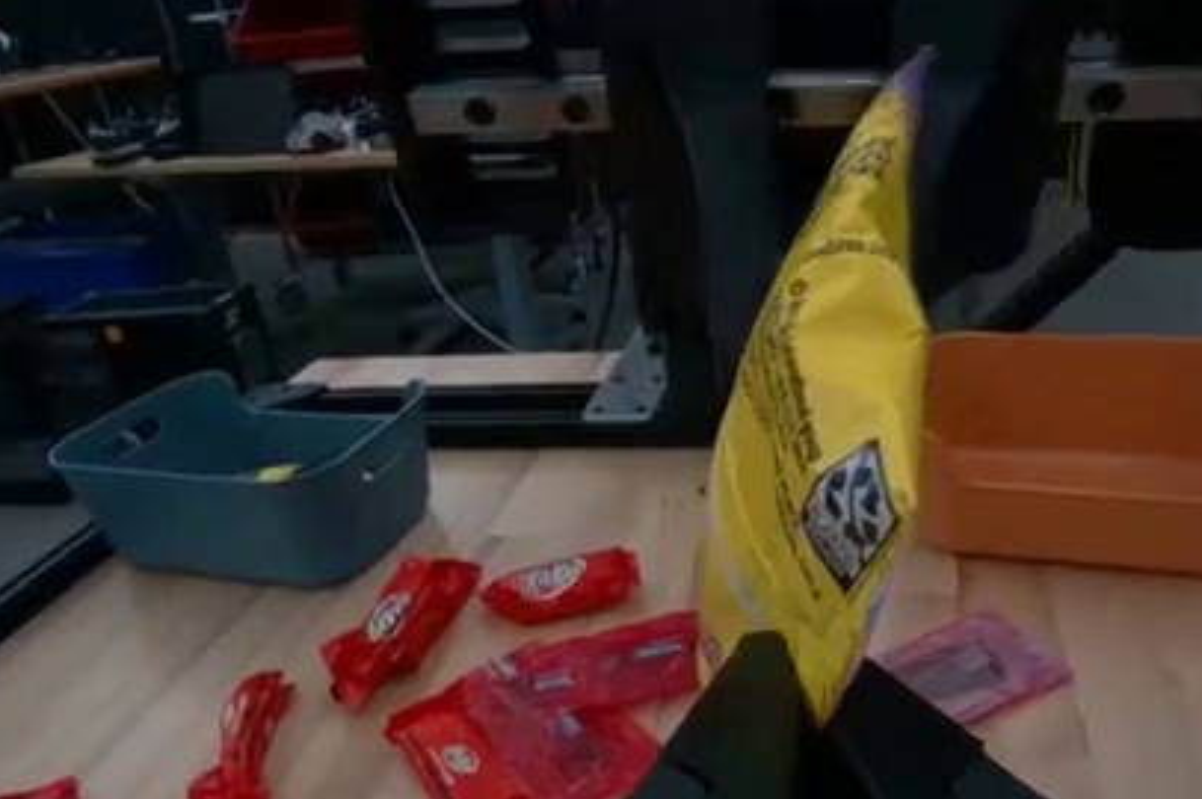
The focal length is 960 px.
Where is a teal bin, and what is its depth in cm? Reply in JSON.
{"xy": [250, 522], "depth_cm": 52.4}
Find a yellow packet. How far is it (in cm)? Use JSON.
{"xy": [821, 424], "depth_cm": 9.0}
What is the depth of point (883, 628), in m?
0.472
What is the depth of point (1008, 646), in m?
0.447
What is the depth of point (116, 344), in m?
2.264
